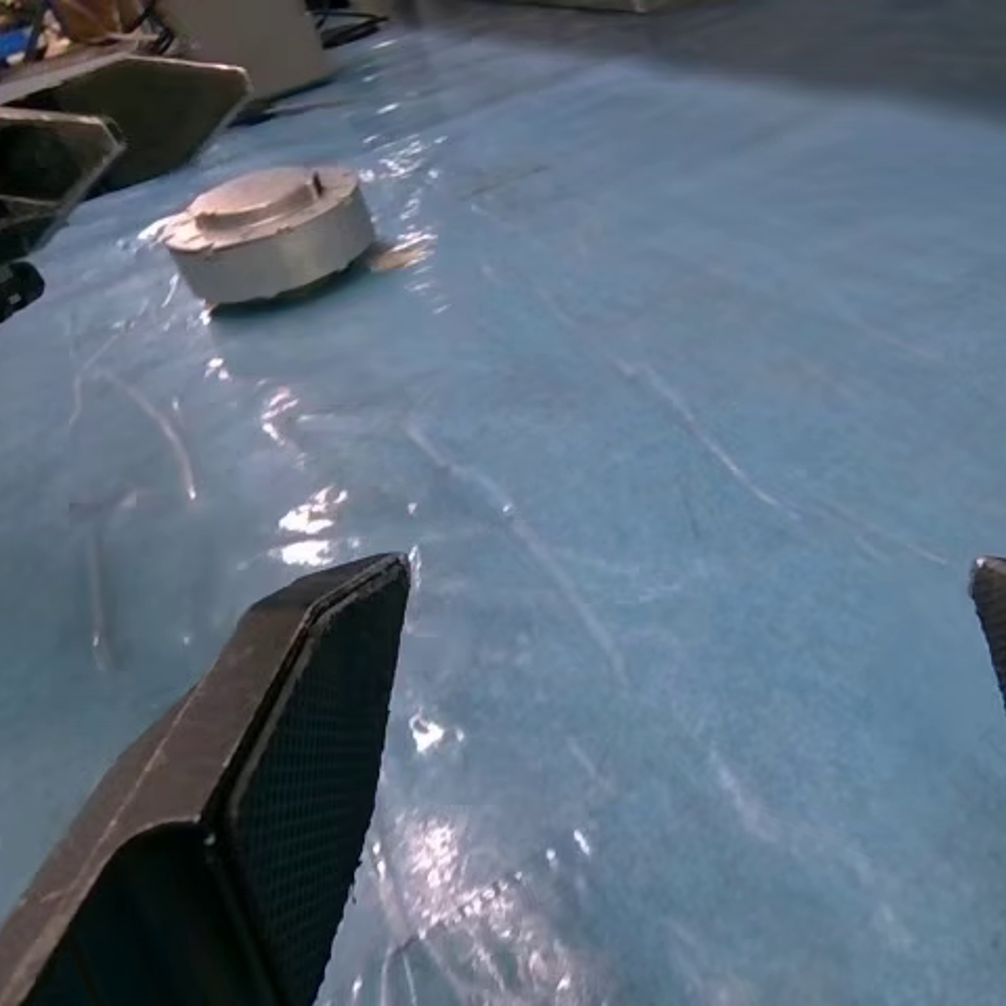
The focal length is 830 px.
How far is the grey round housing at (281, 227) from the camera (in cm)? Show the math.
Real span ~ 9.1 cm
Endpoints: (178, 268), (362, 197)
Span in the image = sqrt((362 - 178)**2 + (268 - 197)**2) = 197 px
Depth = focal length * real span / span in the image = 830 * 9.1 / 197 = 38.3 cm
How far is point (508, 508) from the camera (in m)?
0.228
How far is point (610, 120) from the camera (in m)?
0.513
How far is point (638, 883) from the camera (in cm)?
14.0
